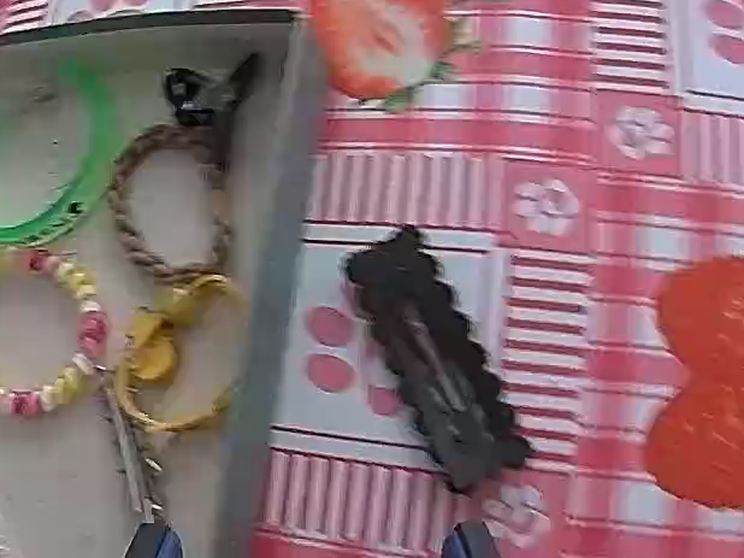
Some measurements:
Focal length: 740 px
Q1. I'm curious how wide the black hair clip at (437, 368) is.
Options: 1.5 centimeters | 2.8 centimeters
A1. 2.8 centimeters

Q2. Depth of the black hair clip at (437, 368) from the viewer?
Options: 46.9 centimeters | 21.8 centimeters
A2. 21.8 centimeters

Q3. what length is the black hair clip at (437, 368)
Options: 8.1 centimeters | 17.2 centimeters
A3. 8.1 centimeters

